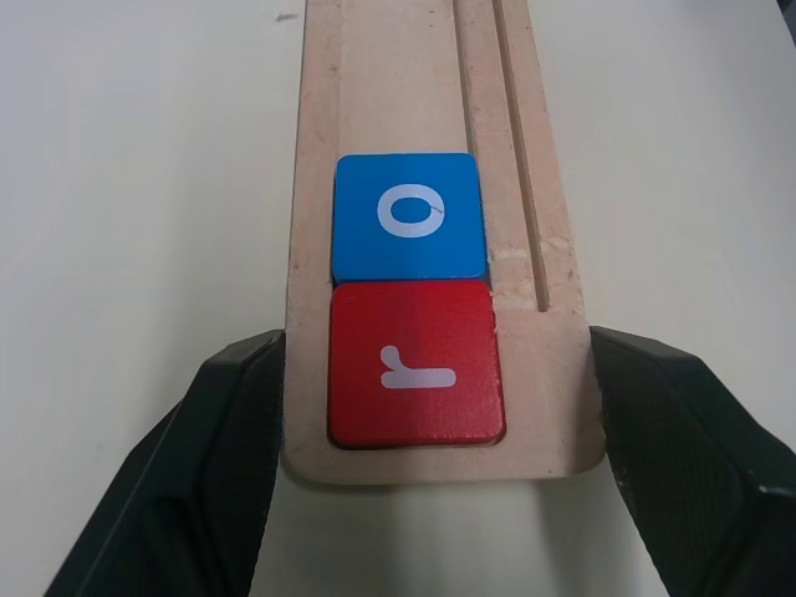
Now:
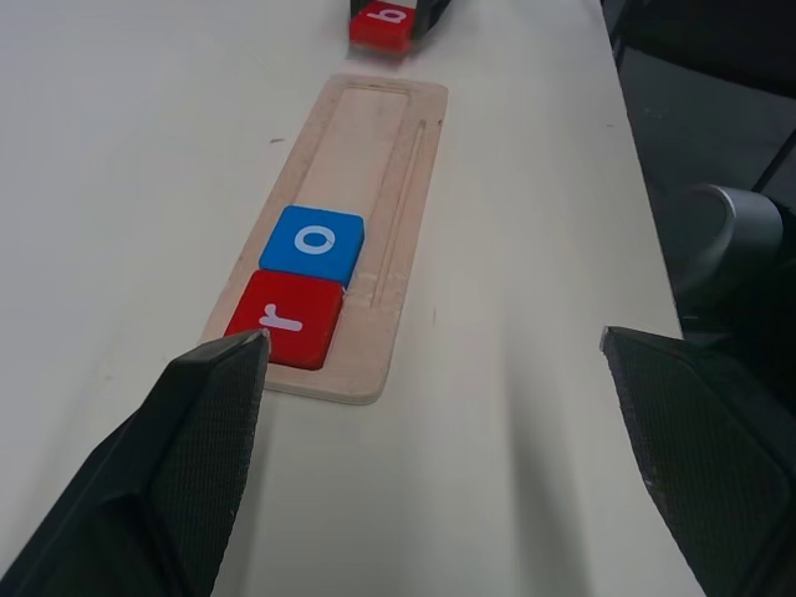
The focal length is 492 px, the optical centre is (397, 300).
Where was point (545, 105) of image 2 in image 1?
out of view
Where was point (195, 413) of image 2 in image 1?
on the gripper
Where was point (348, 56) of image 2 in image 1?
out of view
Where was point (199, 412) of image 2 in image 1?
on the gripper
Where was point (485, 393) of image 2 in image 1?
hidden
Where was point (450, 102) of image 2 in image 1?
out of view
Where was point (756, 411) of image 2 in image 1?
on the gripper
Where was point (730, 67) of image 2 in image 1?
out of view
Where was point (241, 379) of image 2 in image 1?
on the gripper
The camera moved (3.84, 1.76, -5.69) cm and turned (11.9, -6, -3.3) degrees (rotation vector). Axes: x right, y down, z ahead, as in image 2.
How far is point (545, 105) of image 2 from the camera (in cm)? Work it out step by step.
Match in image 1: out of view, so can't triangulate
Depth: about 22.2 cm
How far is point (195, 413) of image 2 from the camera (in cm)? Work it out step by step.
Match in image 1: it moves with the camera, so can't triangulate
Depth: about 6.8 cm
